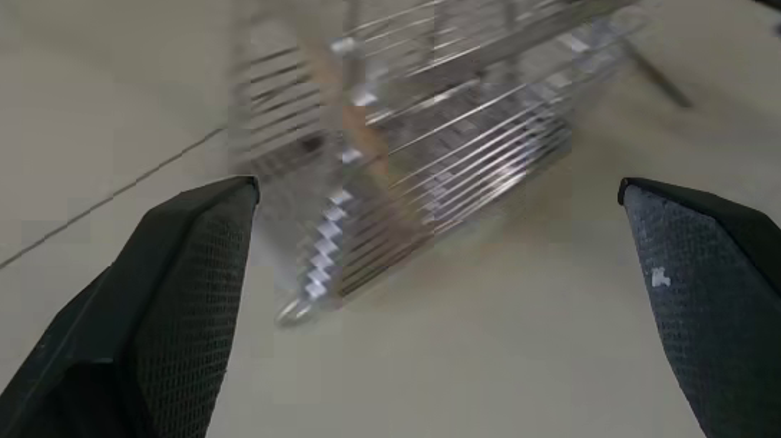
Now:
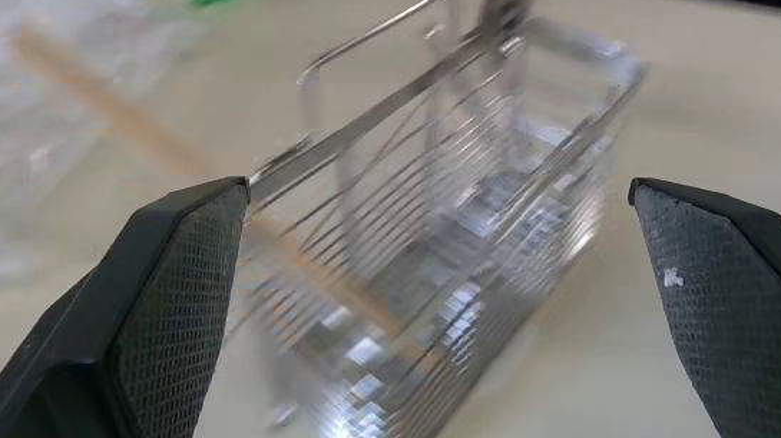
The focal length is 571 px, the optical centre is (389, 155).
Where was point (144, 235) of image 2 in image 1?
on the gripper
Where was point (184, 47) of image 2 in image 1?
out of view
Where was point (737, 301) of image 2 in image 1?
on the gripper
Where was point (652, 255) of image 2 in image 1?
on the gripper
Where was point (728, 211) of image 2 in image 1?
on the gripper
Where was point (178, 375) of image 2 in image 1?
on the gripper
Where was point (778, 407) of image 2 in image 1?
on the gripper
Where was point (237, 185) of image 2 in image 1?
on the gripper
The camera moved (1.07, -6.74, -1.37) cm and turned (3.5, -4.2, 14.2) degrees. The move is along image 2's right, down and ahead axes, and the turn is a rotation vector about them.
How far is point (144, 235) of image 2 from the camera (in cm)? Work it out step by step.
Match in image 1: it moves with the camera, so can't triangulate
Estimated depth: about 7.3 cm
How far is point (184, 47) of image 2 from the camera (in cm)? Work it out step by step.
Match in image 1: out of view, so can't triangulate
Estimated depth: about 55.1 cm
